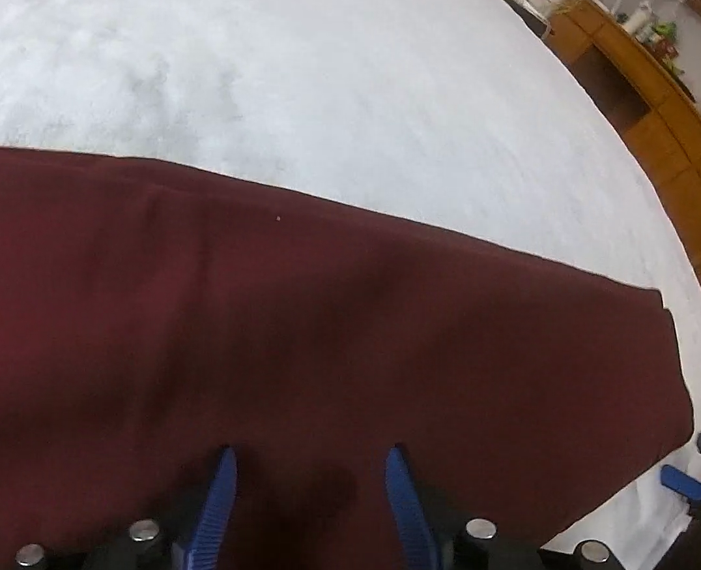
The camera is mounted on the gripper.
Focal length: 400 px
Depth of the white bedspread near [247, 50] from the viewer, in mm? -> Approximately 276 mm
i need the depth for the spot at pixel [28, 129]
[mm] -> Approximately 157 mm
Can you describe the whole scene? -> A dark red piece of folded fabric, possibly a pair of pants, lies on a soft white surface. Blue-tipped gripper fingers reach in from the bottom edge, and another blue-tipped part shows at the lower right. A brown wooden piece of furniture with some small items on top is in the upper right corner.
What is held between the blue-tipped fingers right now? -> Nothing that can be seen.
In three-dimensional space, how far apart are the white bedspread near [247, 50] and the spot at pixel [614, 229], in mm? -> Approximately 463 mm
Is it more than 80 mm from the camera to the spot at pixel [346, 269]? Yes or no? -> Yes
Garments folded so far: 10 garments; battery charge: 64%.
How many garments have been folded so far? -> 10 garments
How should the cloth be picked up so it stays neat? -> Pinch all the layers together at an edge and lift slowly so the folds don't come apart.
